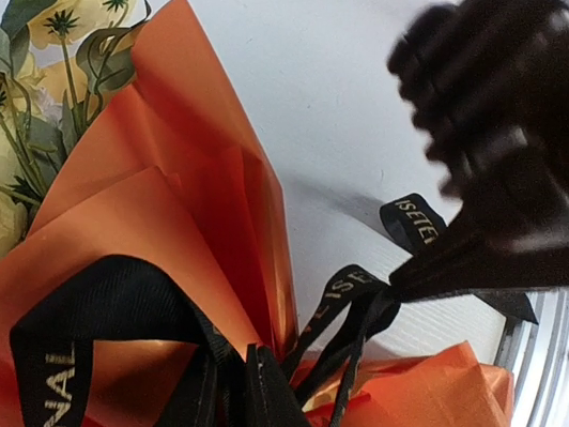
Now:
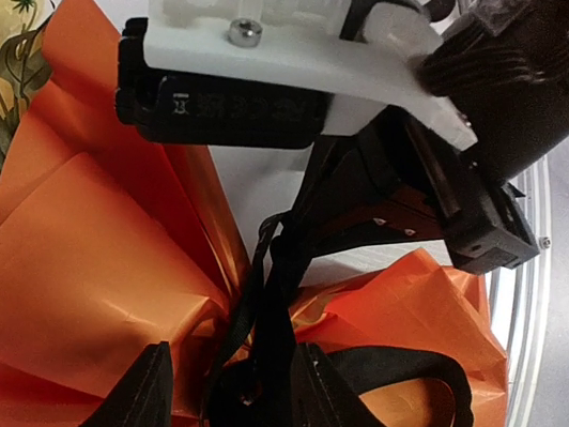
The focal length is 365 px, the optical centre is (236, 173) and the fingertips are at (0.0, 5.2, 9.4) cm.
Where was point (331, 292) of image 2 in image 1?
[372, 370]
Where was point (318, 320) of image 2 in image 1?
[351, 396]
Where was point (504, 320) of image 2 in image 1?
[523, 415]
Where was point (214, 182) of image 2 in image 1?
[282, 232]
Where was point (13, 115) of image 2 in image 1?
[82, 109]
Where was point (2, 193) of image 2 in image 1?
[59, 187]
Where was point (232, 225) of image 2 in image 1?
[289, 278]
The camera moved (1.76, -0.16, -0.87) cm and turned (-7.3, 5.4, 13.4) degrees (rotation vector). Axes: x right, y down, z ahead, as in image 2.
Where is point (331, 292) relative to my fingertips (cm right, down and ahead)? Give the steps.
Match in image 1: (372, 370)
Lens distortion: too large to triangulate
Depth by eye ≈ 15.7 cm
Right of the camera ≈ 4.3 cm
Down from the camera ≈ 5.5 cm
Offset = (right, down, depth) - fingertips = (4.3, 5.5, 15.7) - (0.0, 5.2, 9.4) = (4.3, 0.3, 6.3) cm
Would closing now pinch that exact spot? no
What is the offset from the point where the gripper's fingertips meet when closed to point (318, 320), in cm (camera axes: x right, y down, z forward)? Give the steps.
Match in image 1: (351, 396)
Lens distortion: too large to triangulate
Depth by eye ≈ 15.1 cm
Right of the camera ≈ 3.6 cm
Down from the camera ≈ 6.6 cm
Offset = (right, down, depth) - fingertips = (3.6, 6.6, 15.1) - (0.0, 5.2, 9.4) = (3.6, 1.4, 5.7) cm
Would closing now pinch that exact spot? no
